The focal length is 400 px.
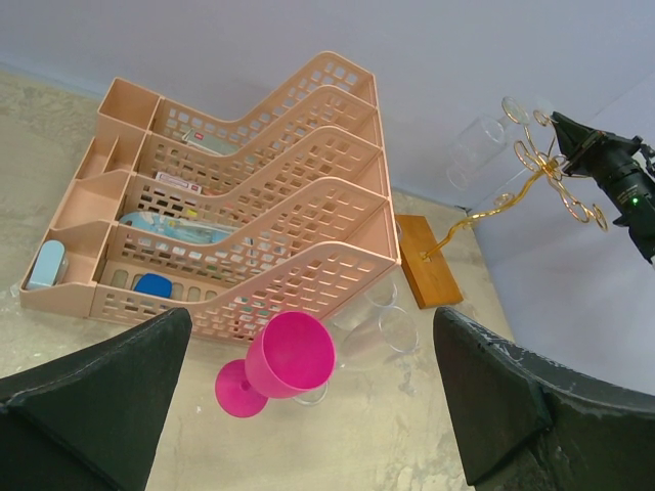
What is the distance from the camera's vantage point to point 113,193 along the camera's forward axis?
0.515m

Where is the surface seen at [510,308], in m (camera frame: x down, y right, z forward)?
(0.141, 0.423, 0.943)

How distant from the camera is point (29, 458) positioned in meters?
0.068

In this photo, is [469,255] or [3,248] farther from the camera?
[469,255]

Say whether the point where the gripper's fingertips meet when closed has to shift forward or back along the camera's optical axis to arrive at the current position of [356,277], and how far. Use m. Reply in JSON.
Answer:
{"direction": "forward", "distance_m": 0.256}

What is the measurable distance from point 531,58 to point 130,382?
33.33 inches

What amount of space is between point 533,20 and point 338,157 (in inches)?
18.40

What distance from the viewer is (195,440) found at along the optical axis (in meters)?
0.462

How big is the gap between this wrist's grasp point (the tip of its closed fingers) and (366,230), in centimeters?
30.7

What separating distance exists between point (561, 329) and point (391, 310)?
58.8cm

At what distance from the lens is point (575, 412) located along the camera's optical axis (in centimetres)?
6.4

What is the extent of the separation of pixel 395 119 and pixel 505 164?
0.344 metres

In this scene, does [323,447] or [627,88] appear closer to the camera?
[323,447]

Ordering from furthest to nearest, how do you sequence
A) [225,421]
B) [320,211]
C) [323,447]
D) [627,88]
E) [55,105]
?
[627,88] > [55,105] > [323,447] > [225,421] > [320,211]

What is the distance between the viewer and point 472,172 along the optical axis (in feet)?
3.210

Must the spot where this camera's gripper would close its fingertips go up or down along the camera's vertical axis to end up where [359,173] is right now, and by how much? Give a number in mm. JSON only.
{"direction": "up", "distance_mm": 120}

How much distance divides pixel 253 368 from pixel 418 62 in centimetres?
58.8

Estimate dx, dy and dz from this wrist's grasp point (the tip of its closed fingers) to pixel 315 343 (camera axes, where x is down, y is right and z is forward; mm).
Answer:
(79, -10, 292)

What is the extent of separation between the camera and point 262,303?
0.456 meters

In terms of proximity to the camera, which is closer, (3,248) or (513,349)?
(513,349)

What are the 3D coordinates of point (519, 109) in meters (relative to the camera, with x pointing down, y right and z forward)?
(-0.217, 0.291, 0.616)

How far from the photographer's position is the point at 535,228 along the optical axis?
0.932 m

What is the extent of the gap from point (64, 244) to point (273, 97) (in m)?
0.343

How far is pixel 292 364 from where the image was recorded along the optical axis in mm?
453

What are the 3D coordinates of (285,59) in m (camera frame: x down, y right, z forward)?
(-0.316, -0.079, 0.660)

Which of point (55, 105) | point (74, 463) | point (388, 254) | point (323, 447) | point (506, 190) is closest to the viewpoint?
point (74, 463)

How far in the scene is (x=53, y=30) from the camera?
56.7cm
